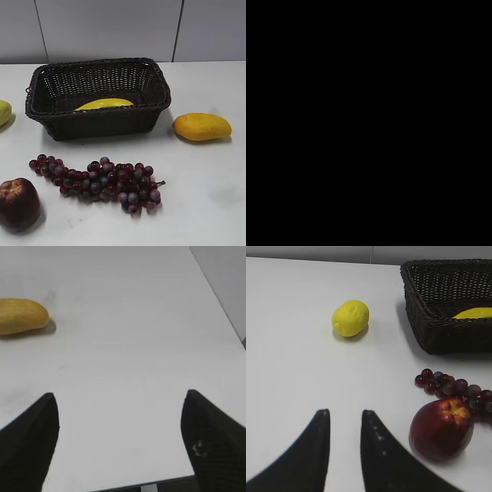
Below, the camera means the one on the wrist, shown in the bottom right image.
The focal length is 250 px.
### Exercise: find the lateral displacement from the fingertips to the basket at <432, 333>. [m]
Laterally, the basket at <432, 333> lies away from the gripper tips by 0.135 m to the right.

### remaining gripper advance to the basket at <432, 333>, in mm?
Ignoring sideways offset, the basket at <432, 333> is ahead of the fingertips along the gripper's pointing direction by 271 mm.

